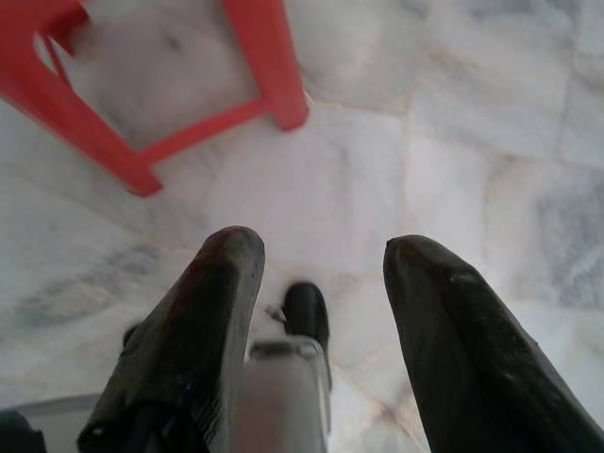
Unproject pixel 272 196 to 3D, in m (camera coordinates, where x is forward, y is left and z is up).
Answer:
(0.652, 0.046, 0.045)

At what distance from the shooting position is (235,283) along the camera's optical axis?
0.232ft

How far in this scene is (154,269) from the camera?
2.119 feet

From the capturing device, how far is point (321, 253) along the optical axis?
645mm

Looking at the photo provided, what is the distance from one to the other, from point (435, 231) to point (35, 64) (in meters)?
0.582

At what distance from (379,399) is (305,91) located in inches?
21.38

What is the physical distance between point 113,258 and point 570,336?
789 mm

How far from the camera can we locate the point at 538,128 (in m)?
0.667

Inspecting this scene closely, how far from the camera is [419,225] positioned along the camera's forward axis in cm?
64.9

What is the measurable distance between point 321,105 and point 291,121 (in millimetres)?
79

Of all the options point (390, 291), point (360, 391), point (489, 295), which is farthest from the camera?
point (360, 391)

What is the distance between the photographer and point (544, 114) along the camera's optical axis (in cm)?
66.9

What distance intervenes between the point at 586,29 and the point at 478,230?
0.427m

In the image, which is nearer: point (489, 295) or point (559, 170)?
point (489, 295)

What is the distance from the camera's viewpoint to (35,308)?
64.5 centimetres

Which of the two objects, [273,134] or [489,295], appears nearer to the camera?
[489,295]

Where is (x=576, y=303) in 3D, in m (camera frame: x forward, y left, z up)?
(0.640, -0.473, -0.137)

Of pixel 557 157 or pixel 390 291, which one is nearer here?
pixel 390 291

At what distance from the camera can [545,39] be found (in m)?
0.683

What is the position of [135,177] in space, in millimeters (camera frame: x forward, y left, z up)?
(568, 246, 68)

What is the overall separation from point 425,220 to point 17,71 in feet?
1.885

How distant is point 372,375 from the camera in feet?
2.060

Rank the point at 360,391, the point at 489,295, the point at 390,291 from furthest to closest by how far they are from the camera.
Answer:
1. the point at 360,391
2. the point at 390,291
3. the point at 489,295
